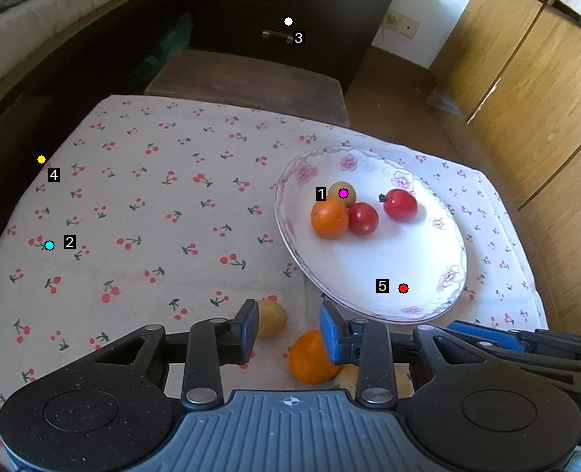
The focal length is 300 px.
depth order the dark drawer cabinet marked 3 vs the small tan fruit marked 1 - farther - the dark drawer cabinet
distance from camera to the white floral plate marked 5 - 242 millimeters
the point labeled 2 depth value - 176 millimeters
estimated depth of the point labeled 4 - 233 millimeters
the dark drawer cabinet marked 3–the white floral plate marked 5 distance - 819 millimeters
